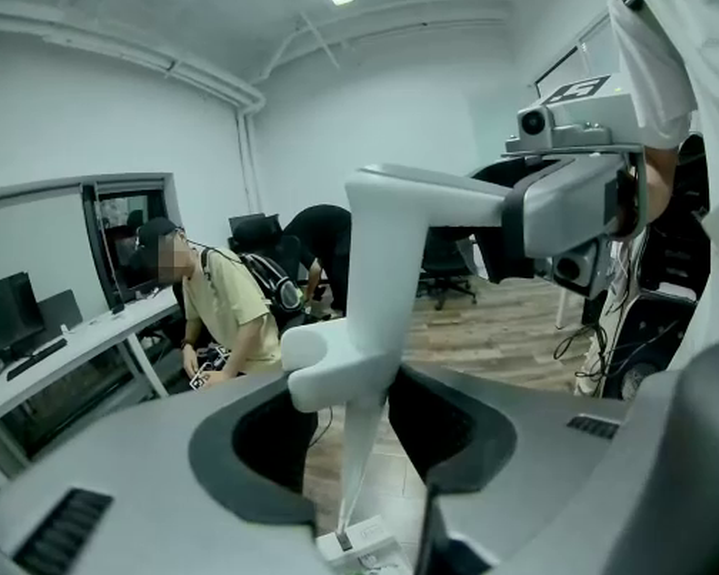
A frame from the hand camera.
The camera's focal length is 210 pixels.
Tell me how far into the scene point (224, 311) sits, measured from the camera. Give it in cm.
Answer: 77.2 cm or so.
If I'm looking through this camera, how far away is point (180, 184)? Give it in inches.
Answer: That's 62.2 in.
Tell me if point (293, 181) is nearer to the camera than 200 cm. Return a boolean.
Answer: false
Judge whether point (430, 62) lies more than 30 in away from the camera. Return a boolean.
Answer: true
